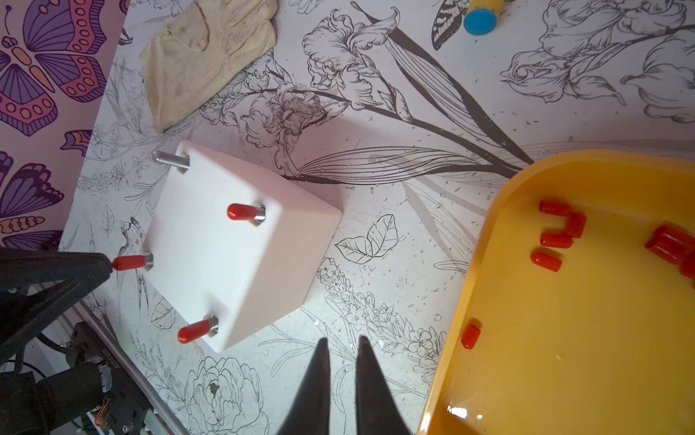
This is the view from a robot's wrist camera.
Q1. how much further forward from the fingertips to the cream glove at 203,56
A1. Approximately 0.323 metres.

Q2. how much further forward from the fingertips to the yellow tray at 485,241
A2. Approximately 0.064 metres.

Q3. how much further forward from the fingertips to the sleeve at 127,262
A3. Approximately 0.082 metres.

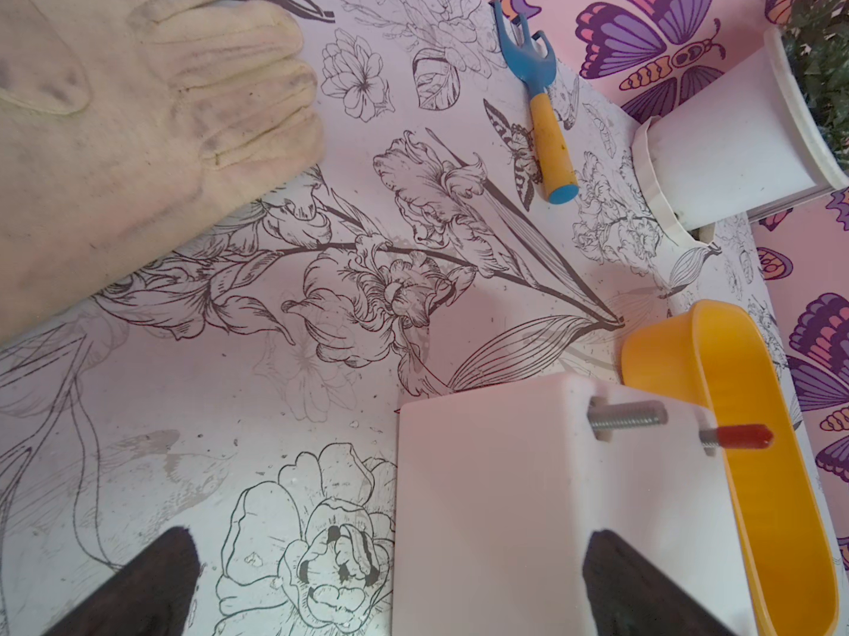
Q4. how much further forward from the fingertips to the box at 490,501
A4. Approximately 0.047 metres.

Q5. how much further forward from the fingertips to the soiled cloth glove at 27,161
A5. Approximately 0.104 metres.

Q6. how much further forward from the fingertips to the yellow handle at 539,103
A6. Approximately 0.356 metres.

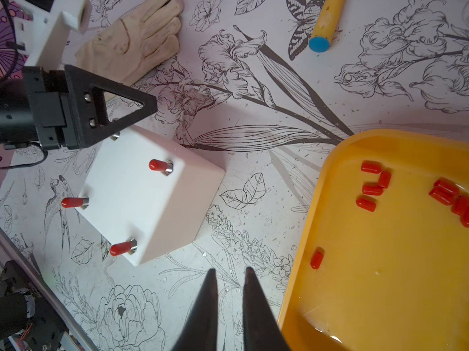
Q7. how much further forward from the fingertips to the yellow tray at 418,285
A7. Approximately 0.074 metres.

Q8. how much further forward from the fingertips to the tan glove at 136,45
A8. Approximately 0.364 metres.

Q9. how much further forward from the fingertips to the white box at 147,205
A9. Approximately 0.100 metres.

